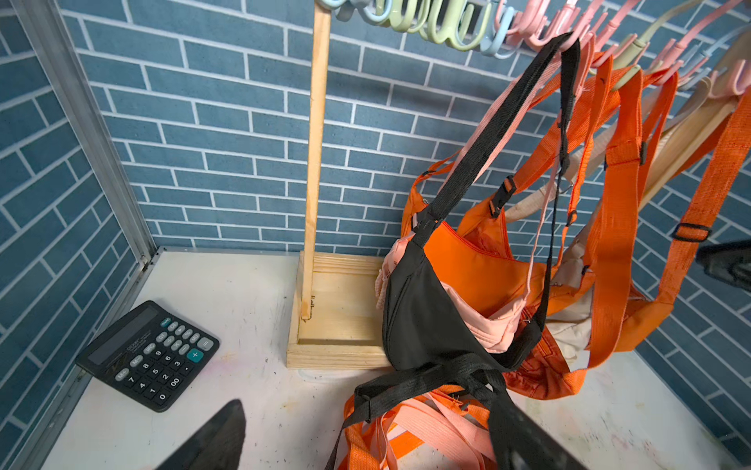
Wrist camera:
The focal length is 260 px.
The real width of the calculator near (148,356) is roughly 15.0 centimetres.
